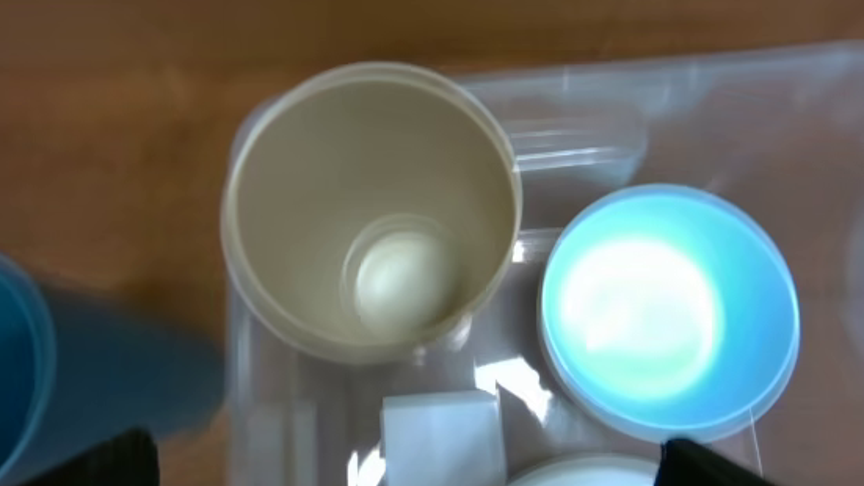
**In a left-right mirrored copy of this photo, which side shows the container at (816, 101), right or left? Return JSON.**
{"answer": "left"}

**If you cut the photo in half but wanted to keep the part of the container at (816, 101), which half would you keep, right or left? Return JSON.**
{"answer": "right"}

**Pushing it toward the image centre, which direction does the blue bowl at (670, 320) go: left or right? Return JSON.**
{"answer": "left"}

